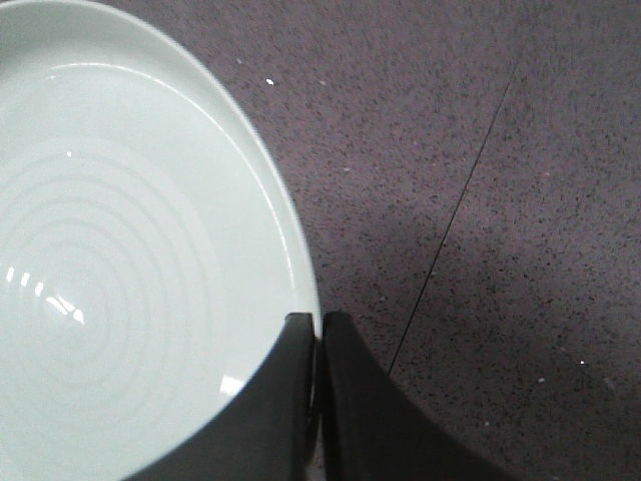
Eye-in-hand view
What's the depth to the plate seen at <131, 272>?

Roughly 15.0 centimeters.

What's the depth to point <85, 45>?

Roughly 15.1 centimeters.

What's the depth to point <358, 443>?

Roughly 6.6 centimeters.

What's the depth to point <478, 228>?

Roughly 37.1 centimeters.

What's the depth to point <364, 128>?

Roughly 43.6 centimeters.

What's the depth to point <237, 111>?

Roughly 13.8 centimeters.

